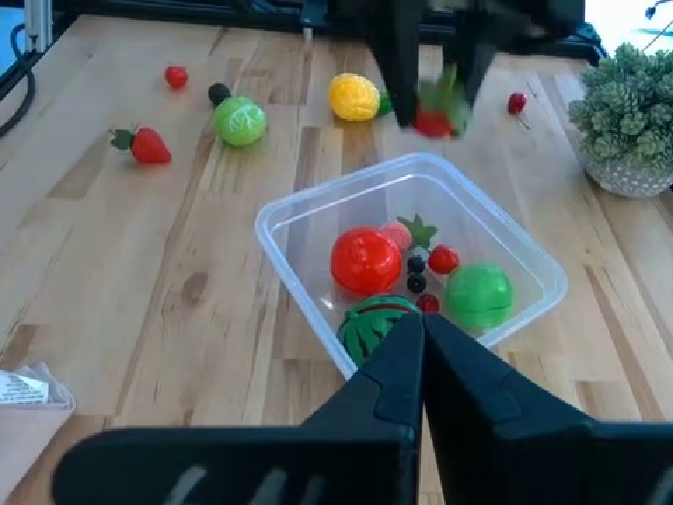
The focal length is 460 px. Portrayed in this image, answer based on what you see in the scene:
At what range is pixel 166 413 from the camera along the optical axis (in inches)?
12.01

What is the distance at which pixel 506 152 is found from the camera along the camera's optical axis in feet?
1.64

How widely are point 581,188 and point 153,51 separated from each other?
54.8cm

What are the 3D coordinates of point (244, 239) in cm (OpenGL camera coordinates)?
(-7.8, 1.2, -40.1)

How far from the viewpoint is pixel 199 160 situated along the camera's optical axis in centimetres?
46.5

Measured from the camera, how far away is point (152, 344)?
335 millimetres

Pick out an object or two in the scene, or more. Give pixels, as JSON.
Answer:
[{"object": "tupperware", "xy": [408, 267]}]

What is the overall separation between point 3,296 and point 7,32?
16.54 inches

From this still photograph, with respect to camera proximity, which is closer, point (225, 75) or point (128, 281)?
point (128, 281)

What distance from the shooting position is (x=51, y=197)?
424 millimetres

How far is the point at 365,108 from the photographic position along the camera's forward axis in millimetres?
504

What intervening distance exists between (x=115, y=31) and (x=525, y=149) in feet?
1.80

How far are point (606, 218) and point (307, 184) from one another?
30.7cm

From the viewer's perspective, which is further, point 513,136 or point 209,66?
point 209,66

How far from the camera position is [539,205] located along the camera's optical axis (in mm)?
446

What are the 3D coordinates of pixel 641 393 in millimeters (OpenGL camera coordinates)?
(232, -107, -319)

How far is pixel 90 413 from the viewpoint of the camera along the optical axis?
0.30m

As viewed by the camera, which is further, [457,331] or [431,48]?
[431,48]
